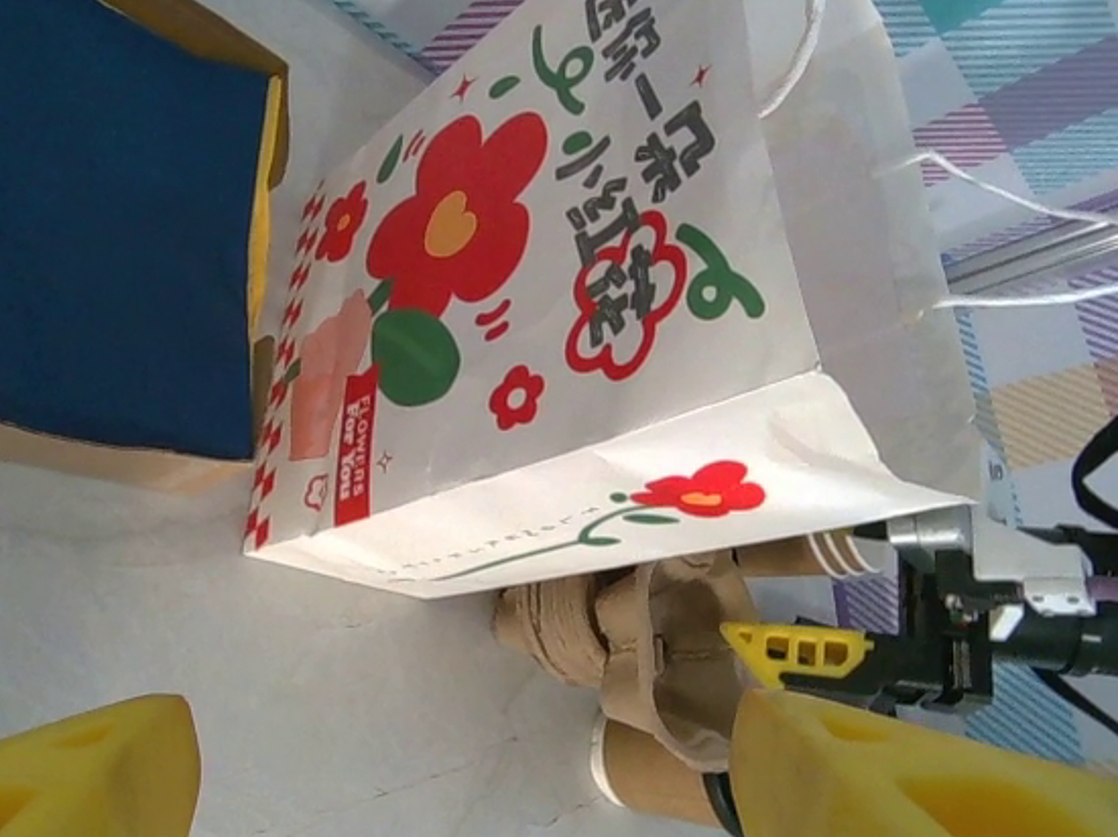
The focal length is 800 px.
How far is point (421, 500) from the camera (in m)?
0.278
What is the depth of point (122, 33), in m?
0.347
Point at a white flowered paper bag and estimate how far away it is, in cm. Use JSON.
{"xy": [604, 324], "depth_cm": 23.3}
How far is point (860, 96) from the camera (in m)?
0.293
